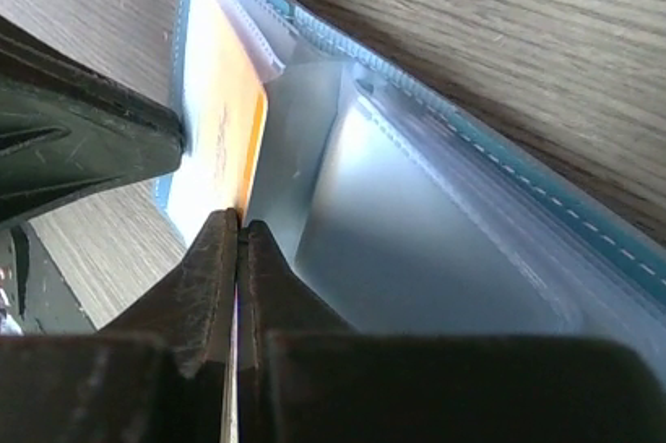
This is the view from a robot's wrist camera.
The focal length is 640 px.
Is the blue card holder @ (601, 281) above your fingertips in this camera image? no
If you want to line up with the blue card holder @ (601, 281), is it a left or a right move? right
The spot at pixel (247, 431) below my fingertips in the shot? yes
